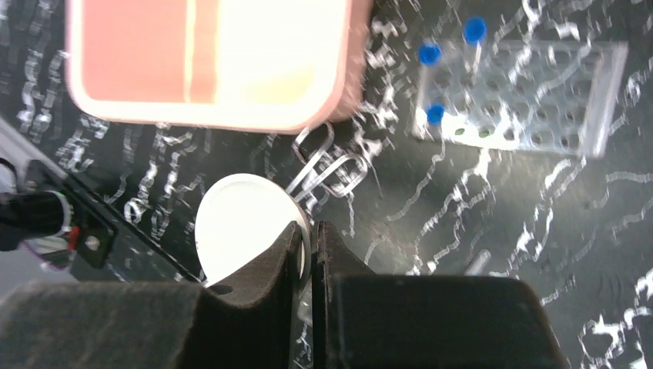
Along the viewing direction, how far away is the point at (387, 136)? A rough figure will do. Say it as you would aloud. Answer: twelve inches
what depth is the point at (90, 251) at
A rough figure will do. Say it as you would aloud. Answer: eighteen inches
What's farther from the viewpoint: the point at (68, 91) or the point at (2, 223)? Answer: the point at (68, 91)
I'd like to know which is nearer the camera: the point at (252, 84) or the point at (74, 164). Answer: the point at (252, 84)
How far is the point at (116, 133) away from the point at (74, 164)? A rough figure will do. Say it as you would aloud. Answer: four inches
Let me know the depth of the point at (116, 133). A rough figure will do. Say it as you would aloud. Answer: seventeen inches
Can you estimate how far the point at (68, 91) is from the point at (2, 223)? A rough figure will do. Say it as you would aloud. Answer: eight inches
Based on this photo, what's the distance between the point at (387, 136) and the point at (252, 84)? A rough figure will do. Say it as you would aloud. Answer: six inches
